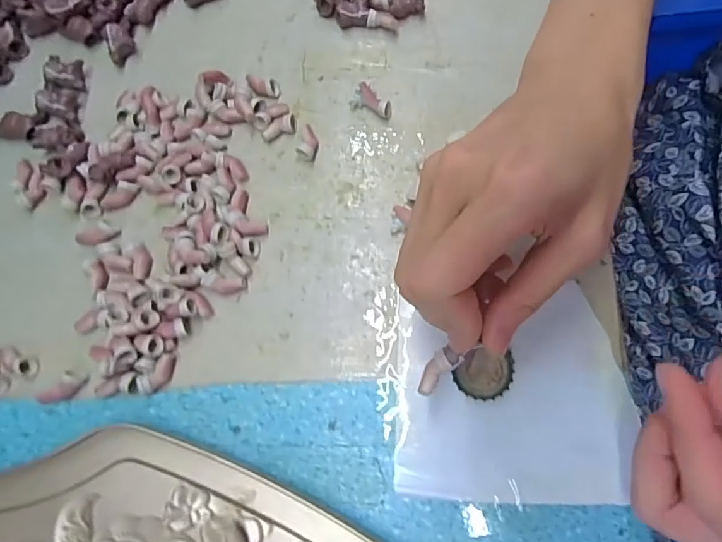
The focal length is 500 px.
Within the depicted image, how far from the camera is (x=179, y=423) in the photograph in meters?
0.24

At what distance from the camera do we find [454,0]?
302mm

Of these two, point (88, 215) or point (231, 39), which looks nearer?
point (88, 215)

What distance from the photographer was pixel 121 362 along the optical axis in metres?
0.24

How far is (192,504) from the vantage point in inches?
8.87

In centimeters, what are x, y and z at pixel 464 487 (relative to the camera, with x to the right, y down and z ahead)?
(4.6, 9.5, 21.4)

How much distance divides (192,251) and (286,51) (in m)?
0.14

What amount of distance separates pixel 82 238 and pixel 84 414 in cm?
9.0

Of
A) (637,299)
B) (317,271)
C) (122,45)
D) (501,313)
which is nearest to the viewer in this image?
(501,313)

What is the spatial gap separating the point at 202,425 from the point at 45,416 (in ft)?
0.24

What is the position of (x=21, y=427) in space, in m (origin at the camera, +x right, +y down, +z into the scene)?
(-0.156, 0.072, 0.247)

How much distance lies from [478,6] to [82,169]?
0.25m

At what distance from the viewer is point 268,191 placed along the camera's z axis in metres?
0.27

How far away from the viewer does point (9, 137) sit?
296 mm

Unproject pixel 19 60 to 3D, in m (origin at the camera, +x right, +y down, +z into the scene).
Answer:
(-0.201, -0.125, 0.315)

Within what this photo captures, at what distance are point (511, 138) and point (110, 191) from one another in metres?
0.22

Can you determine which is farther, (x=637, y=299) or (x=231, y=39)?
(x=637, y=299)

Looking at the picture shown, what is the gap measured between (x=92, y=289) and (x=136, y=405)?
64mm

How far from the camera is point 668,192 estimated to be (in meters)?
0.37

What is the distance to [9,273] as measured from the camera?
273 millimetres

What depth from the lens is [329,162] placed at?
0.28 m

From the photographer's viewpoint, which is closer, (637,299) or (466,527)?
(466,527)

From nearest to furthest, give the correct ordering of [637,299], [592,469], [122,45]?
[592,469]
[122,45]
[637,299]
